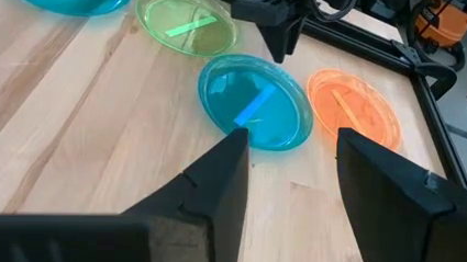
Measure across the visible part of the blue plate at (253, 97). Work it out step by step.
Real size ≈ 15.6 cm
Opposite edges: (201, 74), (311, 129)
Apparent size = √((311 - 201)² + (129 - 74)²) = 123 px
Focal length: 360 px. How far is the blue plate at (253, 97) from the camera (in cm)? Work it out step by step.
Distance = focal length · real size / apparent size = 360 · 15.6 / 123 = 45.7 cm
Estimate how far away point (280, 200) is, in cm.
37.2
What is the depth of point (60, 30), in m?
0.408
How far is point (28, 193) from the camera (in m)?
0.280
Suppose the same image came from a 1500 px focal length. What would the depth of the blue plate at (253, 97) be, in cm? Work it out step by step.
Distance = focal length · real size / apparent size = 1500 · 15.6 / 123 = 190.2 cm
